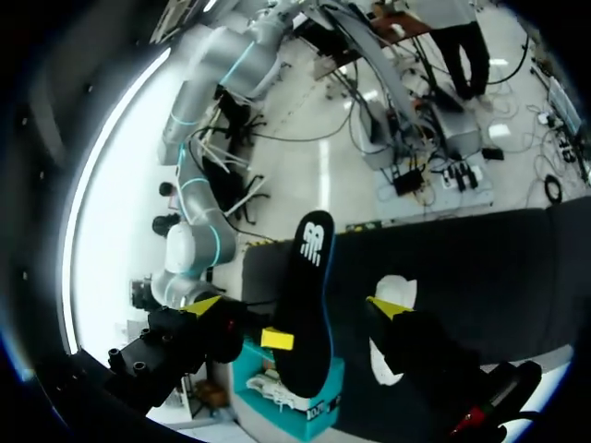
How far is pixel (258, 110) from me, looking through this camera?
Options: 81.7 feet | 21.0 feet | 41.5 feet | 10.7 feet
10.7 feet
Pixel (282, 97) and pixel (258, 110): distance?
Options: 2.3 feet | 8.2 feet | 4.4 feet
2.3 feet
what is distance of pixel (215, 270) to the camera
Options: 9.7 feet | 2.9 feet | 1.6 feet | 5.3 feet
9.7 feet
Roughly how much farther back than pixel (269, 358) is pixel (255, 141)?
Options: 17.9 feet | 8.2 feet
8.2 feet
